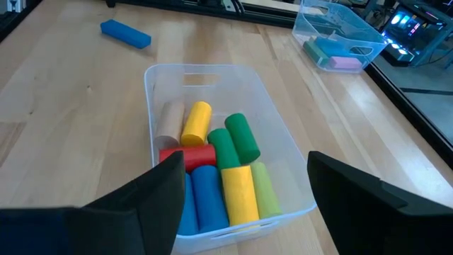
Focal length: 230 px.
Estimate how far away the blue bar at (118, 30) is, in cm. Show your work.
Real span ≈ 10.0 cm
Edge pixels: (101, 23), (149, 44)
Apparent span = sqrt((149 - 101)^2 + (44 - 23)^2) = 52 px
Depth = focal length * real span / apparent span = 230 * 10.0 / 52 = 44.2 cm
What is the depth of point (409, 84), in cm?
243.0
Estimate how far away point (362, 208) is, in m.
0.068
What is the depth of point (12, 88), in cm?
30.1
